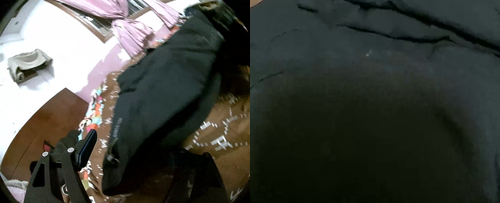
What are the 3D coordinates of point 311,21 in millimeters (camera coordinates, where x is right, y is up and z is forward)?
(-92, 112, 308)

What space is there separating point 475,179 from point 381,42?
0.628ft

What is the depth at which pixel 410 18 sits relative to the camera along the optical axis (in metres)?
0.27

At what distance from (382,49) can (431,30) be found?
0.07m

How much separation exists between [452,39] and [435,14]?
36mm

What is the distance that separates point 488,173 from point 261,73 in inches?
9.75

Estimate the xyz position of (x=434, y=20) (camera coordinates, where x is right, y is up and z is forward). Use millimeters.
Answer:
(69, 96, 259)

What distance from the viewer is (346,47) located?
0.27 meters

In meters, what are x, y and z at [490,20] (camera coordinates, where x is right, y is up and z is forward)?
(0.139, 0.099, 0.245)

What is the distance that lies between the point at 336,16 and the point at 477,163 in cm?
26.5

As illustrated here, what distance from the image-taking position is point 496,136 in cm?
17.6

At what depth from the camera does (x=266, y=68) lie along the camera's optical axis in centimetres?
24.8

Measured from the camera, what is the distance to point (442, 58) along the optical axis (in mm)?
245

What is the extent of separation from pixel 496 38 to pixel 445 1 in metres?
0.08

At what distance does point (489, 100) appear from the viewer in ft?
0.65

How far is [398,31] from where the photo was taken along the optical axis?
27.6 centimetres

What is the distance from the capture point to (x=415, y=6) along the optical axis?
263 mm

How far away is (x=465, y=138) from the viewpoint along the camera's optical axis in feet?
0.56
